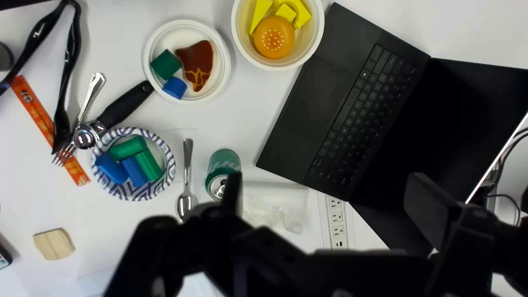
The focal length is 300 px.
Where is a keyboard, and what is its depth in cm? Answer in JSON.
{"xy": [374, 98], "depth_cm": 60.7}
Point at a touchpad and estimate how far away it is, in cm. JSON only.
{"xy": [323, 83], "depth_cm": 58.4}
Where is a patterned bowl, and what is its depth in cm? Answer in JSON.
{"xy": [129, 193], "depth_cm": 59.0}
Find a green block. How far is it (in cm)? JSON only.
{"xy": [166, 64], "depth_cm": 52.2}
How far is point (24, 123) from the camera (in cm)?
54.8
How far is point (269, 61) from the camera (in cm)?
53.3
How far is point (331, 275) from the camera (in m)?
0.076
